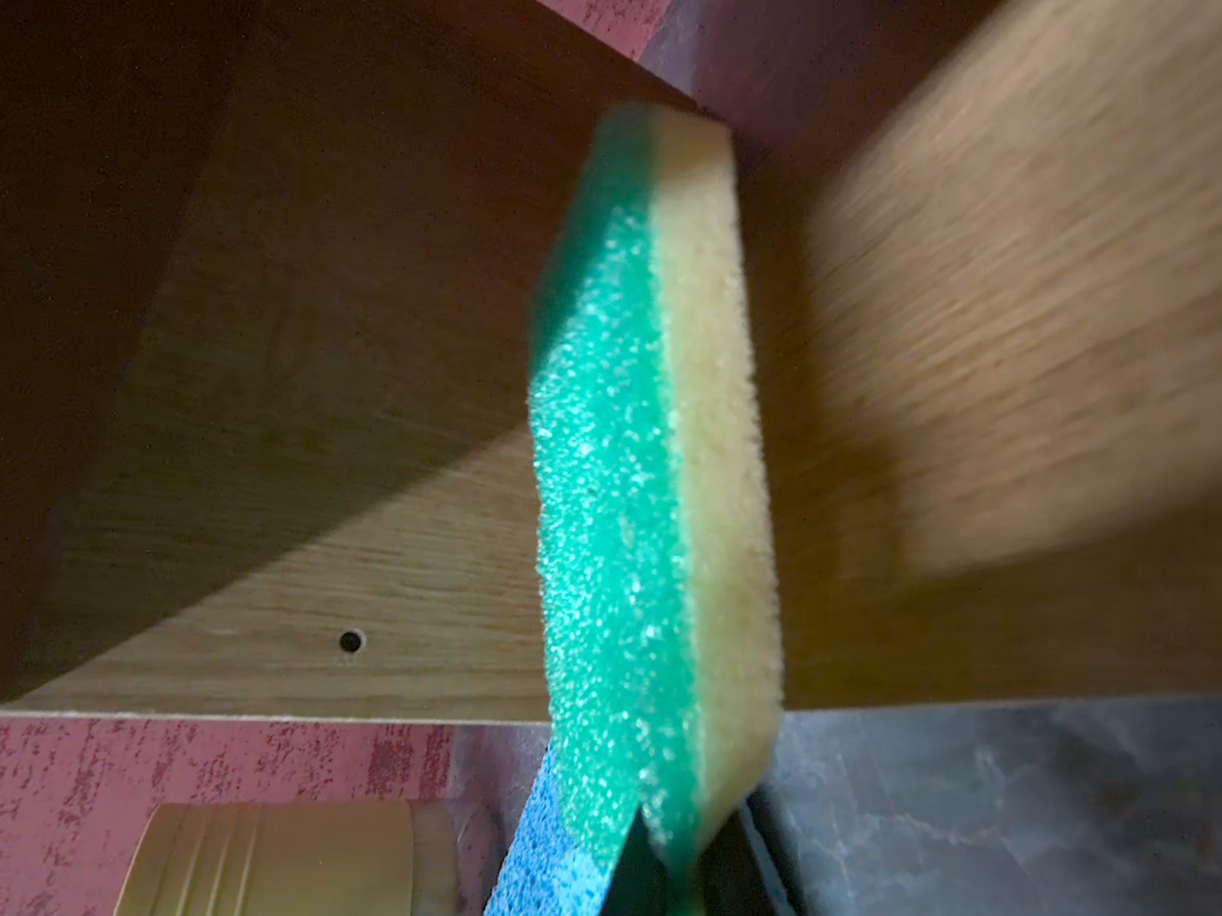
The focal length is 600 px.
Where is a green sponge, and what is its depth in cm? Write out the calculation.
Position in the image: (656, 528)
Opposite edges: (622, 110), (679, 874)
Apparent span = √((679 - 622)² + (874 - 110)²) = 766 px
True span ≈ 10.8 cm
Depth = focal length · true span / apparent span = 600 · 10.8 / 766 = 8.5 cm
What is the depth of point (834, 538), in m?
0.132
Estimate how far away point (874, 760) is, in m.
0.137
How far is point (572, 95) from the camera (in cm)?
23.3
